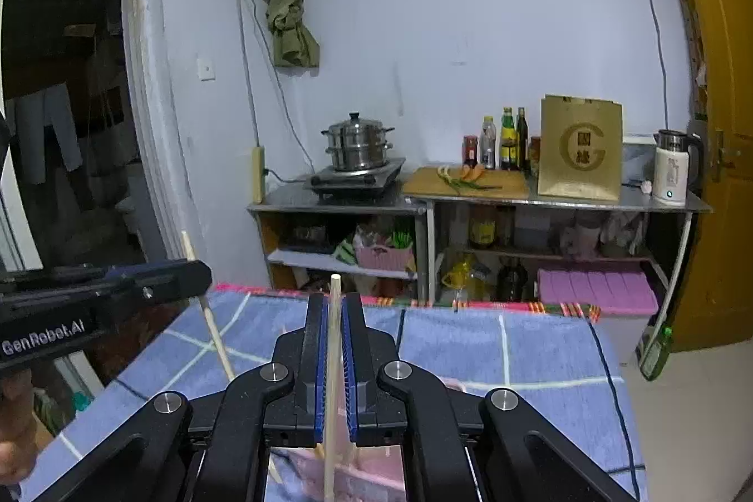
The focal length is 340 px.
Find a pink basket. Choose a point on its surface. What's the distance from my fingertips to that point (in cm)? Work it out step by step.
Where the fingertips would meet: at (333, 312), depth ~ 12.9 cm
Pink basket: at (371, 257), depth ~ 129.6 cm
Ahead = object depth - fingertip depth = 129.6 - 12.9 = 116.7 cm
Right of the fingertips ~ 15.4 cm
Down from the fingertips ~ 11.3 cm
Straight-line distance = sqrt(ahead**2 + right**2 + down**2) = sqrt(116.7**2 + 15.4**2 + 11.3**2) = 118.3 cm
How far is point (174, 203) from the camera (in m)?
1.181
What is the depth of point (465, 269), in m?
1.455
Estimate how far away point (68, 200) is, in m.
2.666
